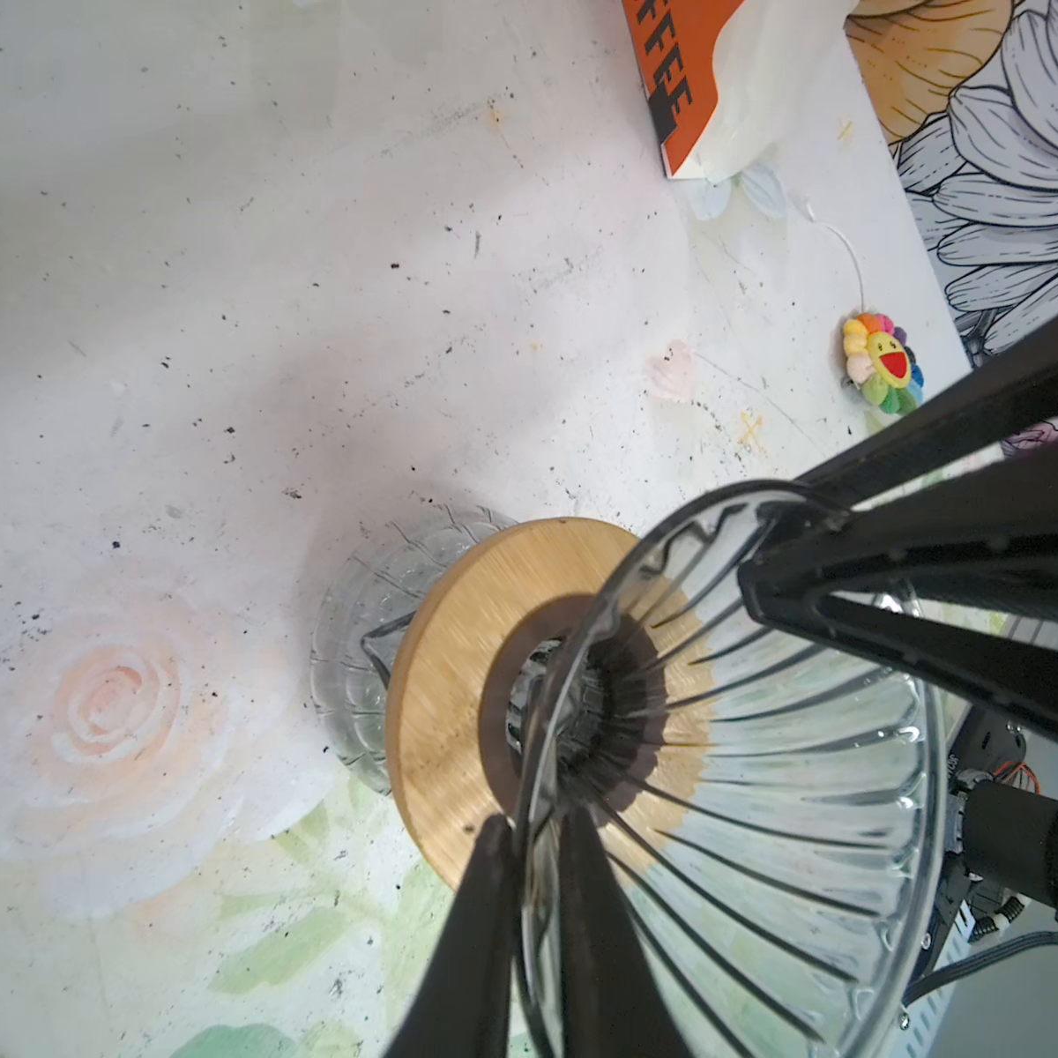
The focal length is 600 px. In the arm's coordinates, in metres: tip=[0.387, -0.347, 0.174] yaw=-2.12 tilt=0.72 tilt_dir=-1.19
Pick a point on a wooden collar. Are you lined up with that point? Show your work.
Wooden collar: at (456, 688)
Where the gripper would land if it went straight down: (535, 852)
Error right in the image ≈ 0.006 m (measured parallel to the ground, though from here the point appears left of the landing spot)
Error up in the image ≈ 0.015 m
Image right, in the arm's axes = (cos(yaw), sin(yaw)) = (cos(-2.12), sin(-2.12)) = (-0.522, -0.853)
Image up, in the arm's axes = (-sin(yaw), cos(yaw)) = (0.853, -0.522)
Move = error right * image right + error up * image up = 0.006 * (-0.522, -0.853) + 0.015 * (0.853, -0.522) = (0.010, -0.013) m
Goal = tip + move = (0.387, -0.347) + (0.010, -0.013) = (0.397, -0.360) m
Distance to move = sqrt(0.010^2 + (-0.013)^2) = 0.016 m
Lined up (within 0.02 m)? 0.016 < 0.02, so yes
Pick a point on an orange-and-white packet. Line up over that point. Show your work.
Orange-and-white packet: at (689, 91)
Where the gripper would land if it went straight down: (535, 852)
Error right in the image ≈ 0.154 m
Error up in the image ≈ 0.265 m
Image right, in the arm's axes = (cos(yaw), sin(yaw)) = (cos(-2.12), sin(-2.12)) = (-0.522, -0.853)
Image up, in the arm's axes = (-sin(yaw), cos(yaw)) = (0.853, -0.522)
Move = error right * image right + error up * image up = 0.154 * (-0.522, -0.853) + 0.265 * (0.853, -0.522) = (0.146, -0.270) m
Goal = tip + move = (0.387, -0.347) + (0.146, -0.270) = (0.533, -0.617) m
Distance to move = sqrt(0.146^2 + (-0.270)^2) = 0.307 m
Lined up before the move (within 0.02 m)? 0.307 >= 0.02, so no
